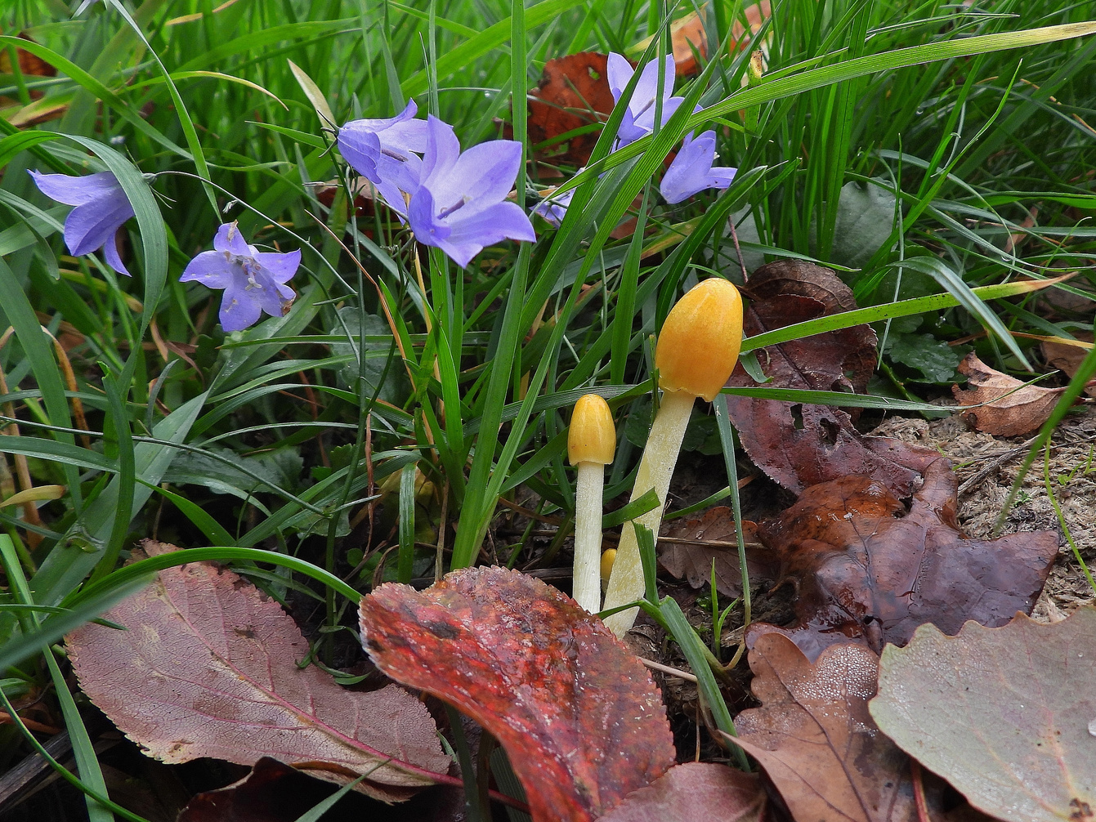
In person, which is bigger, the yellow mushroom cap near (701, 340) or the small yellow mushroom near (681, 383)? Tell me briefly. Answer: The small yellow mushroom, at its longest.
